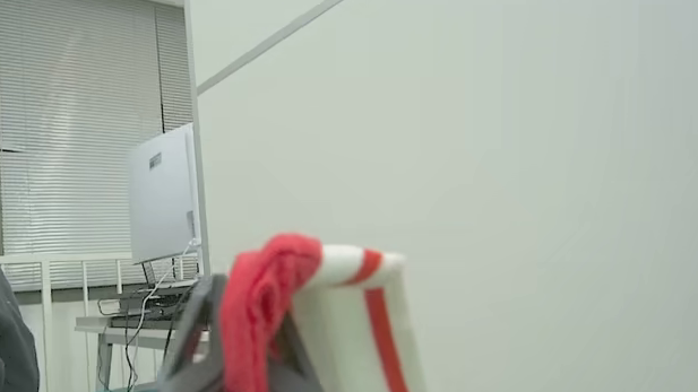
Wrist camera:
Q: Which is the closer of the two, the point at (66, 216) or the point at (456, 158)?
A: The point at (456, 158)
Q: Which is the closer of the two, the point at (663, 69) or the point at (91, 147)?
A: The point at (663, 69)
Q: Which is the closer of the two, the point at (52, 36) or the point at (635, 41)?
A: The point at (635, 41)
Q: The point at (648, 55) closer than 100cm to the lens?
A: Yes
